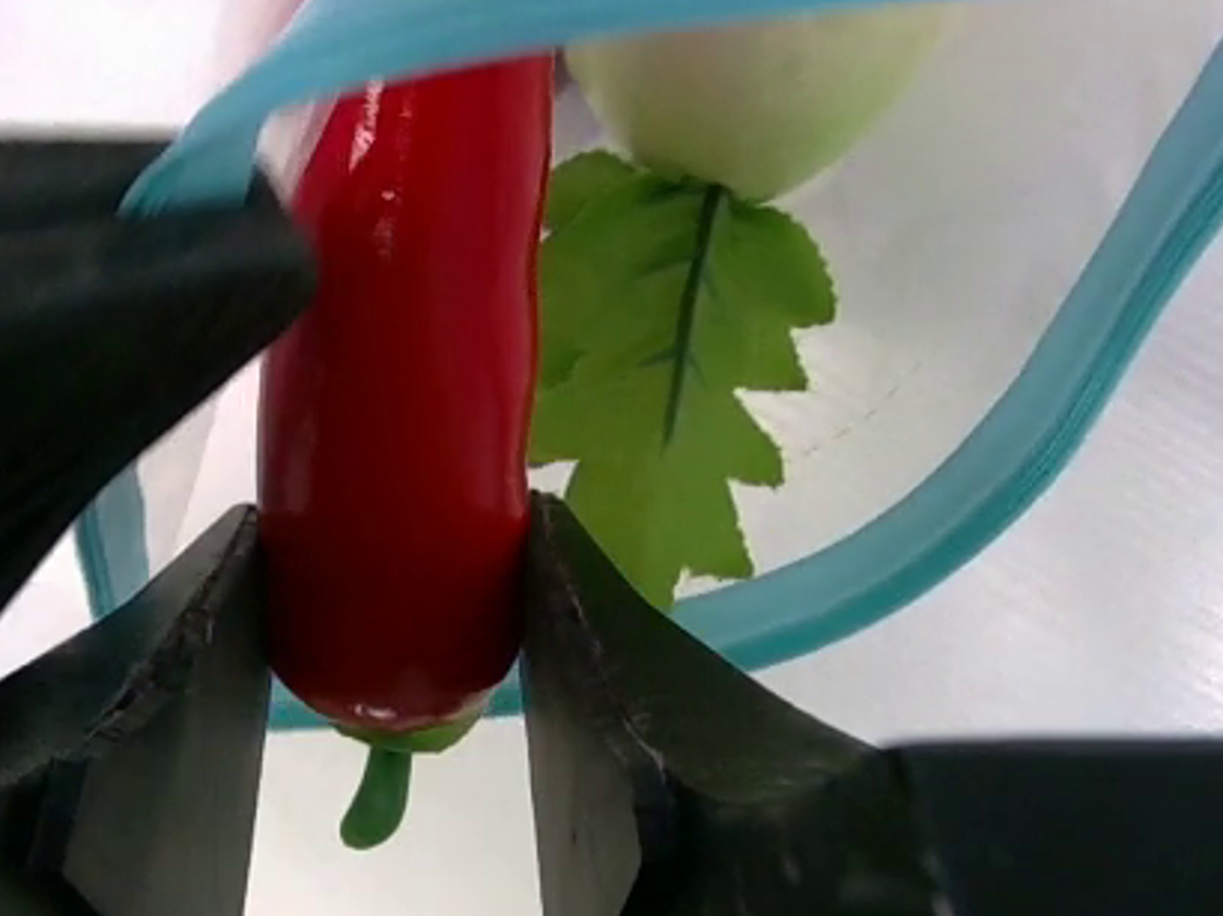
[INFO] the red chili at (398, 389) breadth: 2.8 centimetres
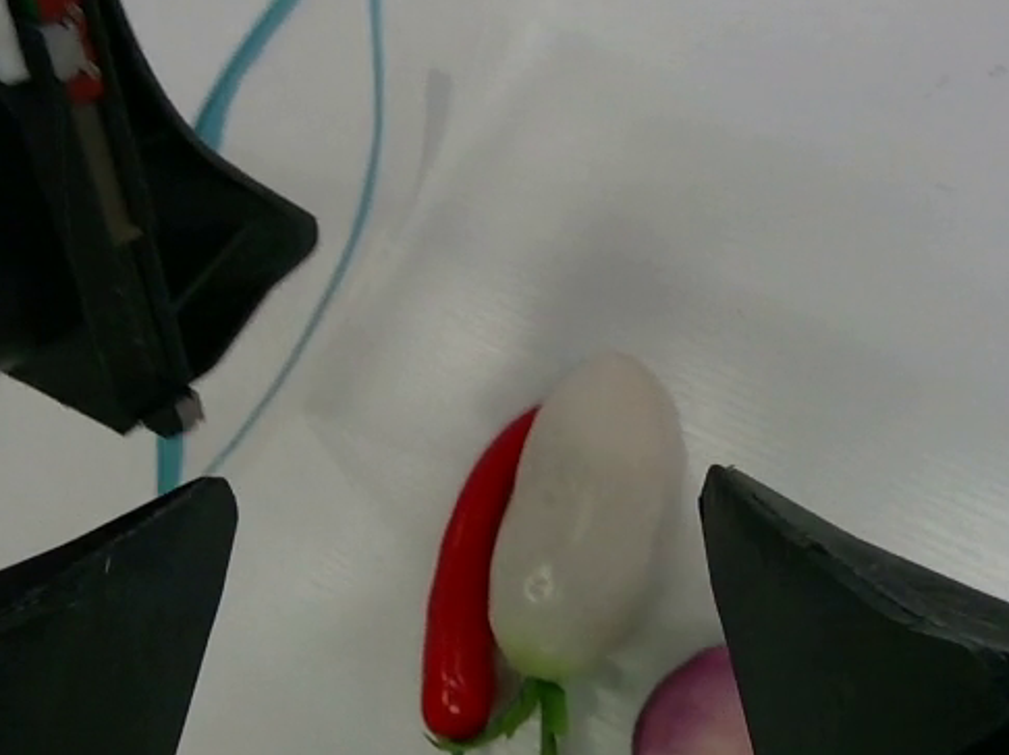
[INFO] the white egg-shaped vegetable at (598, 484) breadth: 5.8 centimetres
